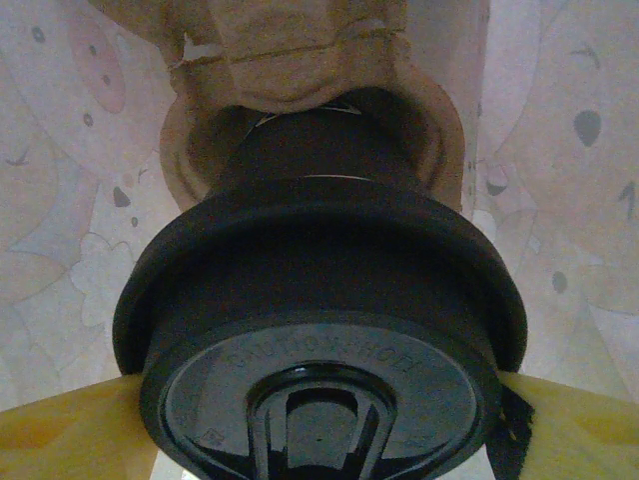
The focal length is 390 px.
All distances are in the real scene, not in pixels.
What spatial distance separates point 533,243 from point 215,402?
0.09 m

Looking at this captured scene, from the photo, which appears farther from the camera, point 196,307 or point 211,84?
point 211,84

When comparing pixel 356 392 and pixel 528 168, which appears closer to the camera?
pixel 356 392

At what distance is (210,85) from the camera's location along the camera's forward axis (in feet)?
0.38

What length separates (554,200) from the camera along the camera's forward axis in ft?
0.30

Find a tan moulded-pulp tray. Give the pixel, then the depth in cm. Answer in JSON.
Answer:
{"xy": [290, 40], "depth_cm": 10.8}

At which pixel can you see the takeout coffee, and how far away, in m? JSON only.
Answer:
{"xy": [319, 300], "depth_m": 0.060}

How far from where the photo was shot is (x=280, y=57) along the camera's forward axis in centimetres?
11.0

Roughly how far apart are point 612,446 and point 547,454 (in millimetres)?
10

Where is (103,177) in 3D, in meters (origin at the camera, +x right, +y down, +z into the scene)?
(-0.062, -0.019, 0.114)

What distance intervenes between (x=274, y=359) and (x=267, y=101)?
0.08 meters

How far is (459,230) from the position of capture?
71mm

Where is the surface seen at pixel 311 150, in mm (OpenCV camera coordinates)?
(-1, -22, 94)

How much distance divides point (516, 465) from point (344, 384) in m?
0.04

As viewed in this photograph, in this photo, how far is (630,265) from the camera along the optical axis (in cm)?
7.2

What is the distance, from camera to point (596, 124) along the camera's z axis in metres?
0.07

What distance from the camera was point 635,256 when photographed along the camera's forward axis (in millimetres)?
71

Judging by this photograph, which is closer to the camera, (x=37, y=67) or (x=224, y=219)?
(x=224, y=219)

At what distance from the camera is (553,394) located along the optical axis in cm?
7.4
